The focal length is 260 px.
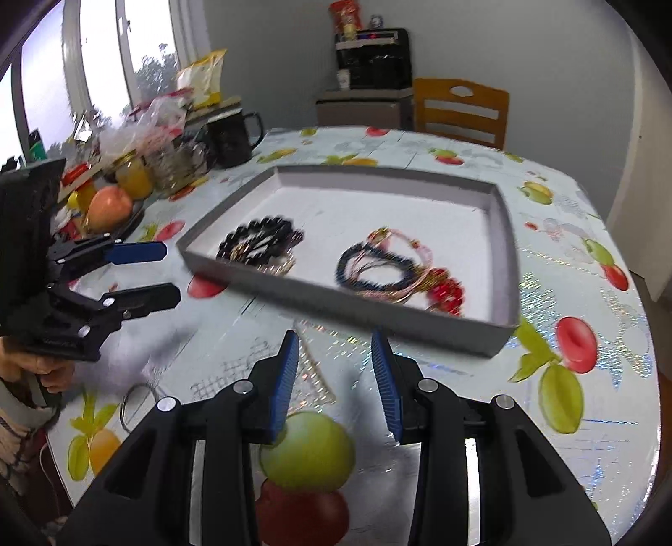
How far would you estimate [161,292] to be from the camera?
0.14 m

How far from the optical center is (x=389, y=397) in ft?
0.27

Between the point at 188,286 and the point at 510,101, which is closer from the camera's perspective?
the point at 188,286

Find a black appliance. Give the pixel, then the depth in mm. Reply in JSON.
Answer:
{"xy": [372, 55], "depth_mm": 919}

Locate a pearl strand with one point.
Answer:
(313, 370)

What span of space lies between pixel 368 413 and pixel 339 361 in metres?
0.04

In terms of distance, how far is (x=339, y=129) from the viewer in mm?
578

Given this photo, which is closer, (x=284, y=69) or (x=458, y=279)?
(x=458, y=279)

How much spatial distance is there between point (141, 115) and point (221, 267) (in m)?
1.02

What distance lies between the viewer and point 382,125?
0.96 metres

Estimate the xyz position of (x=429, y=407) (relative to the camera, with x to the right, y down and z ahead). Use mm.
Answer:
(31, 42, 70)

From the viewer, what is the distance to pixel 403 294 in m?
0.19

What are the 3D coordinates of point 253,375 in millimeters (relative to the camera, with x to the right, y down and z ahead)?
(-29, 36, 86)

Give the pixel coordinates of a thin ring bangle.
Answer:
(135, 403)

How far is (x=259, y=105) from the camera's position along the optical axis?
1.11 metres

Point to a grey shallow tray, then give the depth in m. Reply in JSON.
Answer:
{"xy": [502, 252], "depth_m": 0.185}

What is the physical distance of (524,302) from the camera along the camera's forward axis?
0.17 metres

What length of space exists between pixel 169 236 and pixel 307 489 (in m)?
0.35

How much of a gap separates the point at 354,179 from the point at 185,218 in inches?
10.27

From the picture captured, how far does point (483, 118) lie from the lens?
79.4 centimetres

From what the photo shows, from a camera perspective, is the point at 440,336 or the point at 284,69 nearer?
the point at 440,336
